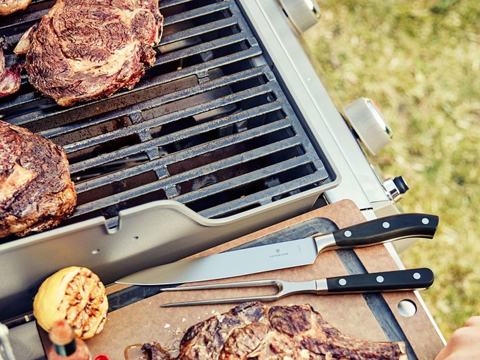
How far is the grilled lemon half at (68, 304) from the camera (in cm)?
89.2
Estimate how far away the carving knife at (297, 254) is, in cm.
97.8
